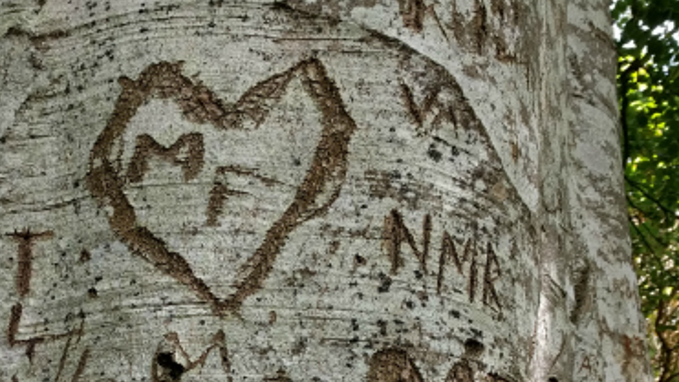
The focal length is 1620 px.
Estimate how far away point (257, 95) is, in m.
1.693
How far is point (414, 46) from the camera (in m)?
1.739
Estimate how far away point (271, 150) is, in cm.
167.5
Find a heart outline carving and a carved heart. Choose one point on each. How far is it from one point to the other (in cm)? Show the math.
Heart outline carving: pixel (222, 119), depth ≈ 168.6 cm
Carved heart: pixel (198, 200), depth ≈ 166.4 cm
Difference across the image ≈ 9.0 cm
Depth difference = 168.6 − 166.4 = 2.2 cm
Total distance = √(difference across the image² + depth difference²) = √(9.0² + 2.2²) = 9.3 cm
